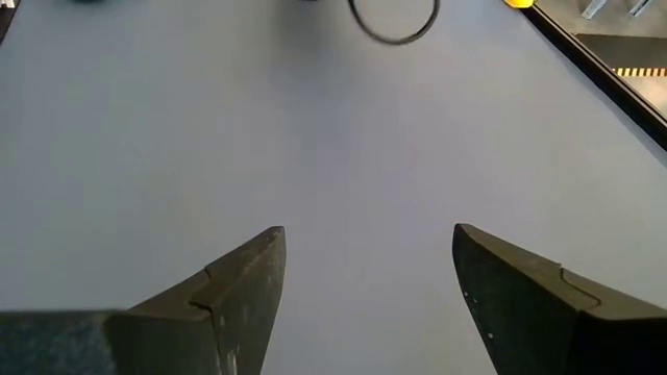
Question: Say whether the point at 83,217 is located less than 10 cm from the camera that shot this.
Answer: No.

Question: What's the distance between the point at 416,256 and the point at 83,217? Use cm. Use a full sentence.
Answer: In the real scene, the point at 416,256 and the point at 83,217 are separated by 26.1 cm, point to point.

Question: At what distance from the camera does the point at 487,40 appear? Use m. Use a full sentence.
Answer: Measured from the camera, the point at 487,40 is 0.503 m away.

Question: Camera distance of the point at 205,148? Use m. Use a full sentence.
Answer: The camera is separated from the point at 205,148 by 0.309 m.

